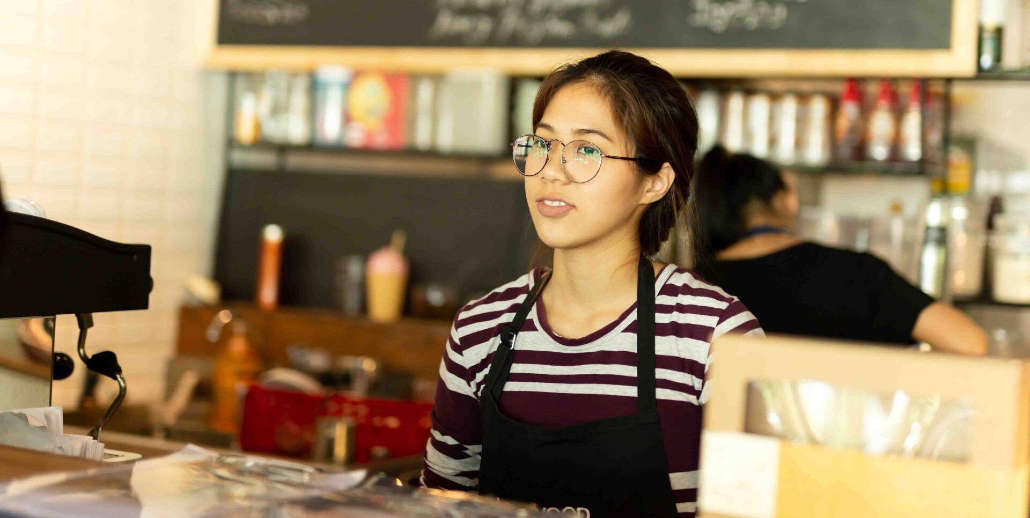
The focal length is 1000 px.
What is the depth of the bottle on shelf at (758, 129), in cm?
312.7
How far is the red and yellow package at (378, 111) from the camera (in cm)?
335.7
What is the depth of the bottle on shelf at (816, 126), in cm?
309.0
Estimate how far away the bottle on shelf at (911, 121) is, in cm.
292.4
